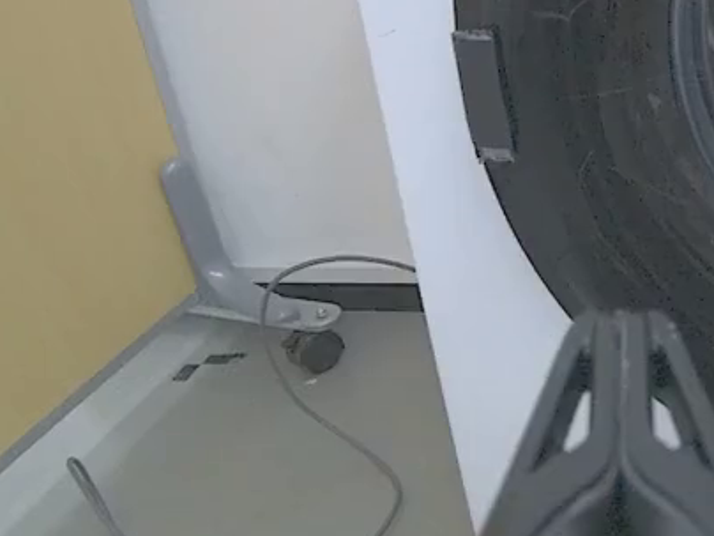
> Find the depth of the point at (161, 98). Roughly is fine. Answer in a sentence.
It's roughly 118 centimeters from the lens.
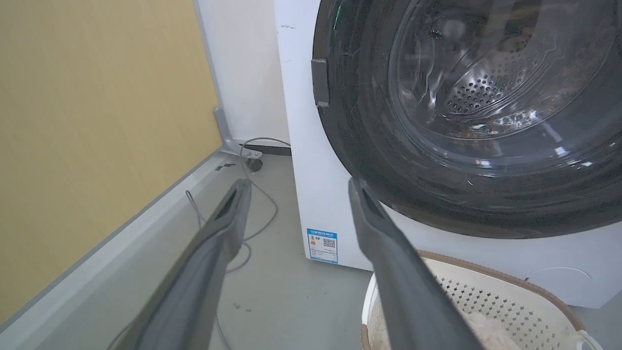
> Find the depth of the grey hinge seen at (319, 81). Roughly is fine. Answer in a sentence.
It's roughly 32 centimeters from the lens.
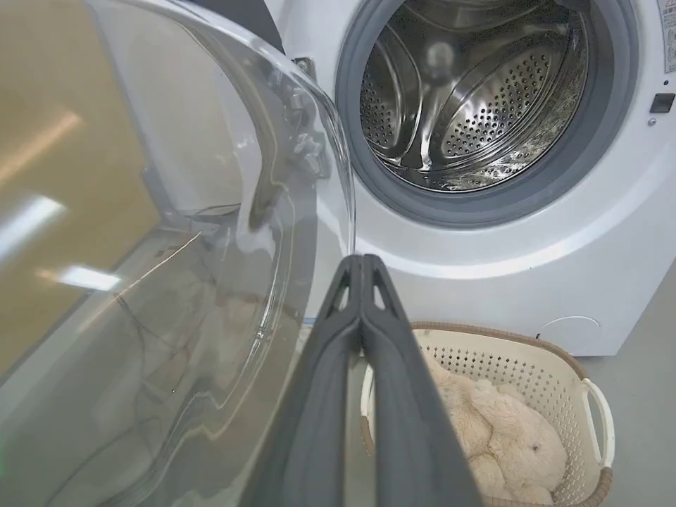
> Find the depth of the point at (491, 479). Roughly is fine. Answer in a sentence.
It's roughly 43 centimeters from the lens.
